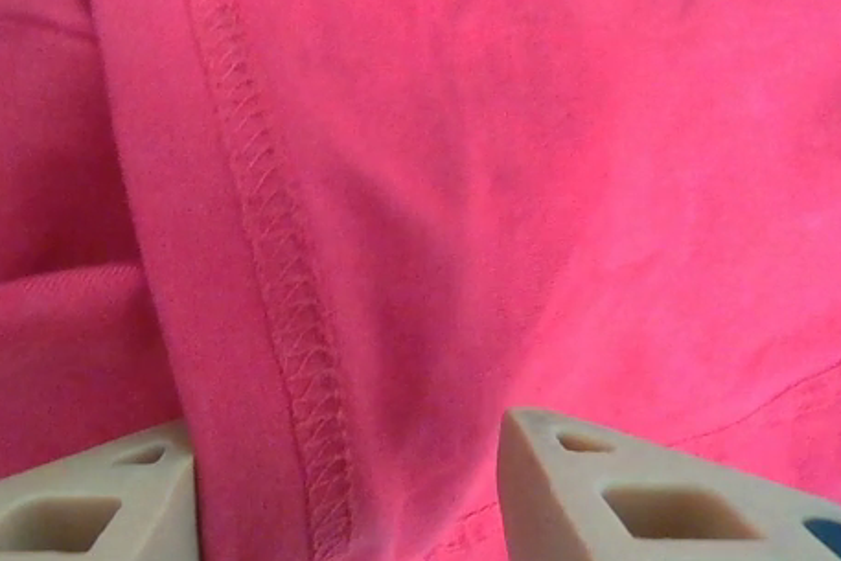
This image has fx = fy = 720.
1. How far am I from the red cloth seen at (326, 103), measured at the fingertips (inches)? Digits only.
1.9
